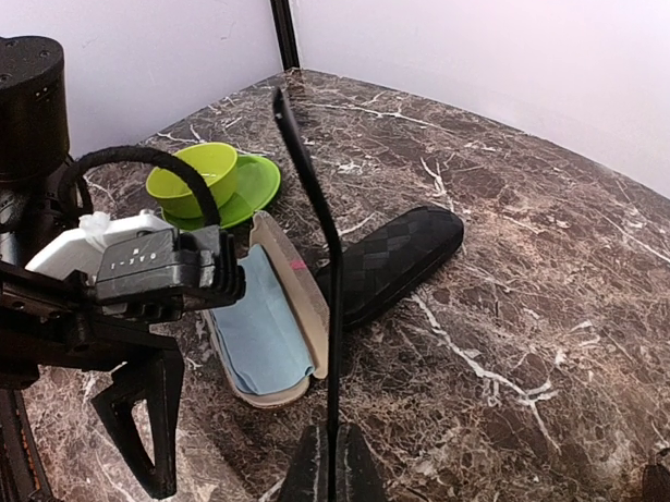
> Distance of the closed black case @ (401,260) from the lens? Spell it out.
two hundred ninety-four millimetres
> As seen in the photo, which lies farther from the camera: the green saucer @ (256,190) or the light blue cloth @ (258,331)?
the green saucer
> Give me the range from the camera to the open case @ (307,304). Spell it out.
two hundred forty-three millimetres
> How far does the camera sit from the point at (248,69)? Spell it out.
seven hundred sixty-two millimetres
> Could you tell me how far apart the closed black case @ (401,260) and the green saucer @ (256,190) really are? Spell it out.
two hundred seventeen millimetres
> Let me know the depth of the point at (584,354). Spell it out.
two hundred forty-nine millimetres
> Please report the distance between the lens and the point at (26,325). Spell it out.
one hundred twenty-three millimetres
